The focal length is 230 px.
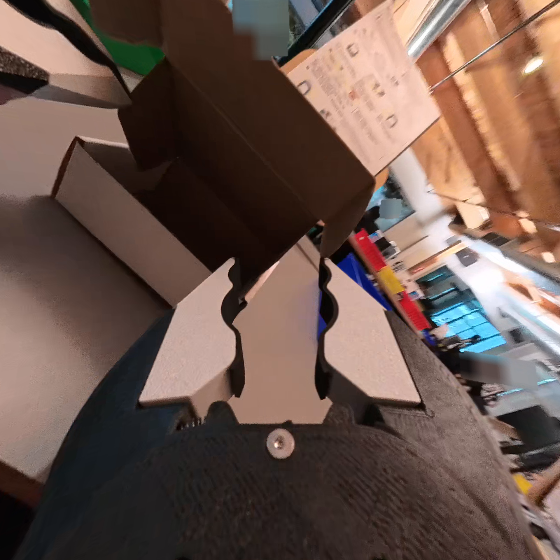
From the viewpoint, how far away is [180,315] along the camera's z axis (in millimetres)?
88

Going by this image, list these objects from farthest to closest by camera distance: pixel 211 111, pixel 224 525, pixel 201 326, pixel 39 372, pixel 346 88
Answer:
pixel 346 88, pixel 211 111, pixel 39 372, pixel 201 326, pixel 224 525

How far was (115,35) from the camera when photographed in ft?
0.422

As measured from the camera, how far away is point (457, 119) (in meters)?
4.399

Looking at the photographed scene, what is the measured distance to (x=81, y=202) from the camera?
6.48 inches

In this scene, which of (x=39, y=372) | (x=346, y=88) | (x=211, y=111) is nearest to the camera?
(x=39, y=372)

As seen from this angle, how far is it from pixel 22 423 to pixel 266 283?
28.7 cm

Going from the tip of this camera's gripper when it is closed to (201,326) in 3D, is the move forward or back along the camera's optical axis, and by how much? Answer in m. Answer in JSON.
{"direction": "back", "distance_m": 0.069}

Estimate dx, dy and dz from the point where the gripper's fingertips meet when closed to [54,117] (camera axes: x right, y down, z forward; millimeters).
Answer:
(-205, -133, 61)

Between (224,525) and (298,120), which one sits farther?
(298,120)

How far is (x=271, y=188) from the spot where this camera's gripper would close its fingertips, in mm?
56

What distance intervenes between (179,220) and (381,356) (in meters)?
0.220

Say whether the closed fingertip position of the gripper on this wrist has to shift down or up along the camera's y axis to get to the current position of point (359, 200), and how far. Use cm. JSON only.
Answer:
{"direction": "up", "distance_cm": 2.9}

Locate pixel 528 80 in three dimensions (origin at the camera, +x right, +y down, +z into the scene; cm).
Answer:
(316.5, -254.0, 299.4)

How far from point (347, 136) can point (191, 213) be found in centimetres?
48.9

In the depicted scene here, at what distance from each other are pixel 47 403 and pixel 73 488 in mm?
100

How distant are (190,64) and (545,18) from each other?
153.52 inches

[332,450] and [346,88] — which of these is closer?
[332,450]

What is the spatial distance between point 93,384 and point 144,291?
76 millimetres

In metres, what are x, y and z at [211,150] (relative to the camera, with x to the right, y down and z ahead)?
(-0.053, -0.101, 0.183)

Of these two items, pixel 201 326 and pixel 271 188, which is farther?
pixel 271 188

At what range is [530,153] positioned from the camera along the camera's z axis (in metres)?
3.482

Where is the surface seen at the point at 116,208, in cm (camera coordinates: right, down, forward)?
(-11.2, -4.9, 16.0)

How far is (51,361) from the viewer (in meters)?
0.123

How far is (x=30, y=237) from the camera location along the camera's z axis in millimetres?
146

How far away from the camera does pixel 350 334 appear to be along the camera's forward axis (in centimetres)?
8.1

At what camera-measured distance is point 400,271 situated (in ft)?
8.131
